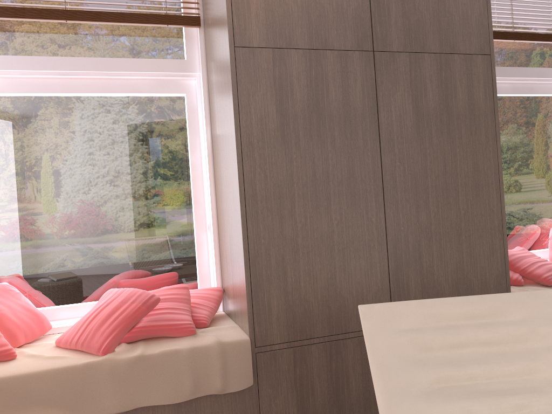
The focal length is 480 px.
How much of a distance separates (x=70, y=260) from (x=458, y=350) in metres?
1.98

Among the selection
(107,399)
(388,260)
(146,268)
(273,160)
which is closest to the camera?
(107,399)

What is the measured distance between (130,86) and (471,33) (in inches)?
72.0

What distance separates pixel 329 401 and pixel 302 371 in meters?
0.20

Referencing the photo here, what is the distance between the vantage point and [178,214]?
8.90 ft

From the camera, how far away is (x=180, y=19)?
2581 millimetres

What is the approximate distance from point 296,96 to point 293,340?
3.61 feet

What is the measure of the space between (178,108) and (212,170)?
42 centimetres

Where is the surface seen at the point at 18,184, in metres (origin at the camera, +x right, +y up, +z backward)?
(-1.33, 0.12, -2.48)

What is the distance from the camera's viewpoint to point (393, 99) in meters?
2.31

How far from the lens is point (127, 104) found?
2.64 metres

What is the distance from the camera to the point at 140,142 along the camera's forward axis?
2662 mm

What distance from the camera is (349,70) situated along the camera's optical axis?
2.25m

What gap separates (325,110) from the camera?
2207mm

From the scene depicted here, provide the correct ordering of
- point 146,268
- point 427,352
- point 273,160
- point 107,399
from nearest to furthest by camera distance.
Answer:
point 427,352, point 107,399, point 273,160, point 146,268

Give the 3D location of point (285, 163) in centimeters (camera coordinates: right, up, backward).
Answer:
(4, 20, -214)

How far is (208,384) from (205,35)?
1806mm

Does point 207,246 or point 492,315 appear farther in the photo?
point 207,246

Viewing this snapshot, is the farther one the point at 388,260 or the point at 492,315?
the point at 388,260

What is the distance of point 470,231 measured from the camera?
2.43m

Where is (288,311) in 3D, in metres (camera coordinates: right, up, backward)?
(0.05, -0.47, -2.14)

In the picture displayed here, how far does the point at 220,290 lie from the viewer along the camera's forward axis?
2.58m

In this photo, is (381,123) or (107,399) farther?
(381,123)
